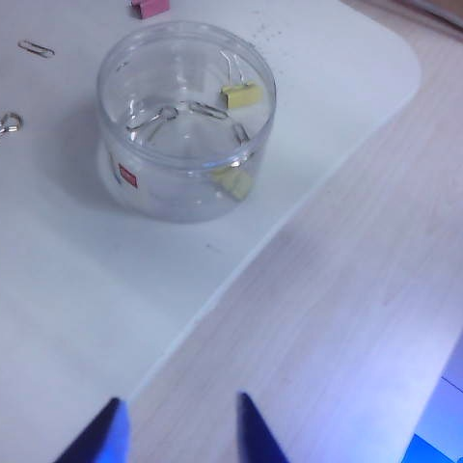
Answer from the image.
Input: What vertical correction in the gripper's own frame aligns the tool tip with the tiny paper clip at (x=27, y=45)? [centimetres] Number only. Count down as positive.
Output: -4.3
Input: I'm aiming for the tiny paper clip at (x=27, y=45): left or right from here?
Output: left
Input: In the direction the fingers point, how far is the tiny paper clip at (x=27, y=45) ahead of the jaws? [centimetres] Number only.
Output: 28.3
